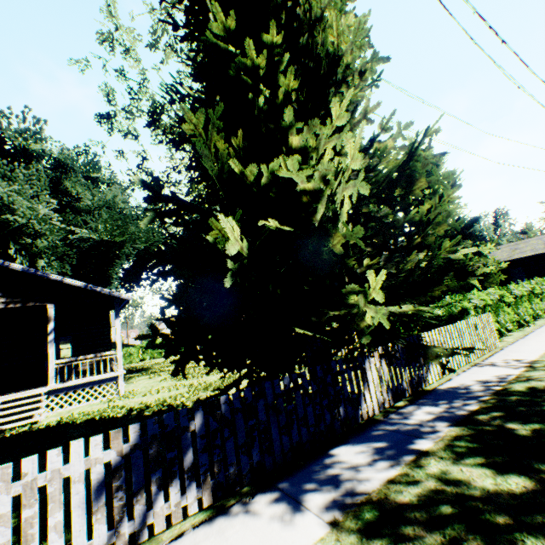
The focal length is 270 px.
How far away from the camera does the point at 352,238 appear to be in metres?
3.39

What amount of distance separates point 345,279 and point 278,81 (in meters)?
4.04

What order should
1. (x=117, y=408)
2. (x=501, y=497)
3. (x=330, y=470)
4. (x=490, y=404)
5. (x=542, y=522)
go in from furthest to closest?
1. (x=117, y=408)
2. (x=490, y=404)
3. (x=330, y=470)
4. (x=501, y=497)
5. (x=542, y=522)

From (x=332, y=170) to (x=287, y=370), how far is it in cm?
343

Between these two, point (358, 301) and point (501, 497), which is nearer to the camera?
point (501, 497)

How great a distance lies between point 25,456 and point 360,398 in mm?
8127

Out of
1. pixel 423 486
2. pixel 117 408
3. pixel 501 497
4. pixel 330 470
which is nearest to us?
pixel 501 497

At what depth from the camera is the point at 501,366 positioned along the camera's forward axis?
7.32 m

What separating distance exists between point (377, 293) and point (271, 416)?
2.55 m

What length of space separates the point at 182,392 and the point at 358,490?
947 cm

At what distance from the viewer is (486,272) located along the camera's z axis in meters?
26.1

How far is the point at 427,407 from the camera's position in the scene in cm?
541

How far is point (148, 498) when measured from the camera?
4.00 m

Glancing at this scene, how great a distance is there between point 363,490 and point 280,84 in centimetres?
669

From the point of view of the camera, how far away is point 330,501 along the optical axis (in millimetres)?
3164

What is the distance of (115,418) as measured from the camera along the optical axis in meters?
8.77

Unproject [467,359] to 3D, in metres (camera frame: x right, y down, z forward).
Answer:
(6.02, 2.69, 8.40)

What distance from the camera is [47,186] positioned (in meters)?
28.6

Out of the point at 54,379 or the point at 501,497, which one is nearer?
the point at 501,497

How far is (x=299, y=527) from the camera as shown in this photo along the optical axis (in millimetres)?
2857

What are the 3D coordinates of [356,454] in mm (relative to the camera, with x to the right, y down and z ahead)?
(1264, 2739, 4105)

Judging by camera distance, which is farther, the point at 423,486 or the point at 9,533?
the point at 423,486

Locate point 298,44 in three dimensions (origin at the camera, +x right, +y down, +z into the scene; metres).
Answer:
(0.60, -5.24, 6.27)
